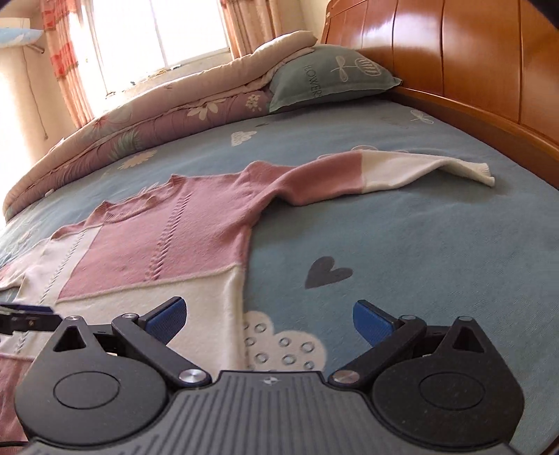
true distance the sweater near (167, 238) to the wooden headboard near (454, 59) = 28 inches
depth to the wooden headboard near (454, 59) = 15 inches
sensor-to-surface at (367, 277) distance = 8 inches
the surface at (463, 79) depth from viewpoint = 15 inches
